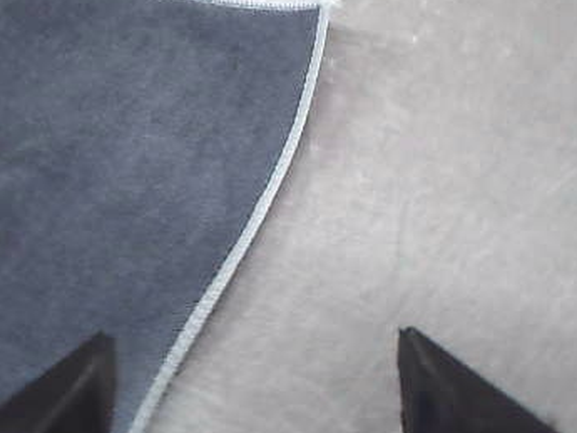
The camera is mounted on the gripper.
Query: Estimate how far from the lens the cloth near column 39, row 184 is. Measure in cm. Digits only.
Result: 35.1
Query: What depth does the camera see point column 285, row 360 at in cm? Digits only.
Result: 30.0
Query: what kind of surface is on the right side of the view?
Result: a light greyish, slightly wrinkled, fabric-like surface
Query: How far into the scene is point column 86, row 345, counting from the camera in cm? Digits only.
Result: 12.1
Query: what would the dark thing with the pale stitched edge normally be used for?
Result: It looks like a cleaning cloth or small towel, normally used for wiping or drying things.
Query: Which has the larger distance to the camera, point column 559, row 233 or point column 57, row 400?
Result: point column 559, row 233
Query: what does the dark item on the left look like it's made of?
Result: It looks like a soft, fuzzy fabric.
